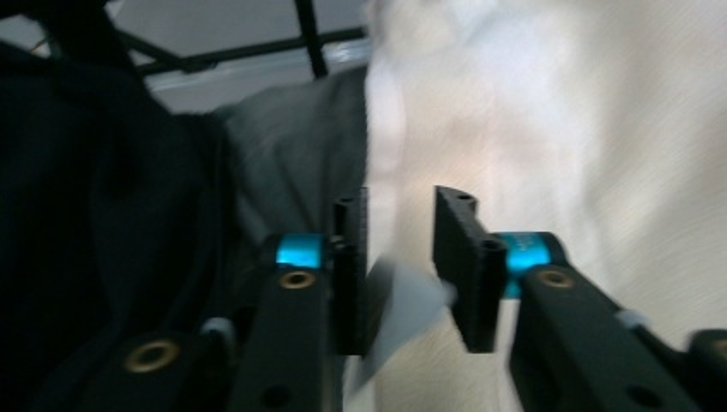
Between the surface at (681,181) and the surface at (659,59), the lens is nearest to the surface at (681,181).
Between the surface at (513,52) and the surface at (177,42), the lens is nearest to the surface at (513,52).
Between the surface at (408,388) and the surface at (359,251), the lens is nearest to the surface at (359,251).
